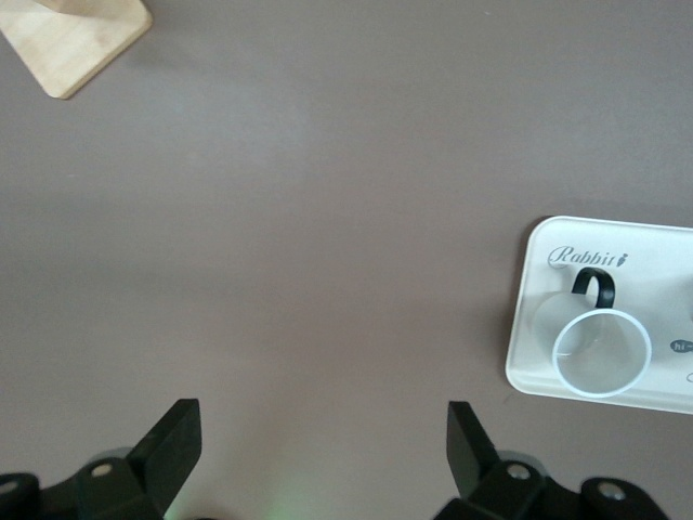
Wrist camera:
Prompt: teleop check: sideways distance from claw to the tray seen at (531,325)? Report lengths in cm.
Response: 22.9 to the right

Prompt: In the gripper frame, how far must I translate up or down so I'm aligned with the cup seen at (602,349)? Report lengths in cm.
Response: 6.5 down

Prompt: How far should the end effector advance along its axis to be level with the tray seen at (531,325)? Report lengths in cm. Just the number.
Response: 34.1

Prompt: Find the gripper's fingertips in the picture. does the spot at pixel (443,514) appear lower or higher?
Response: lower

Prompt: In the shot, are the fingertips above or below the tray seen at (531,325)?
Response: below

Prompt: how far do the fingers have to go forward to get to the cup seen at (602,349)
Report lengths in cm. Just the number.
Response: 31.7

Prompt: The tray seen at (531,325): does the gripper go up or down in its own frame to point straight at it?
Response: down

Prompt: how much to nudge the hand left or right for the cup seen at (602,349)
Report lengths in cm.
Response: 30.4 to the right

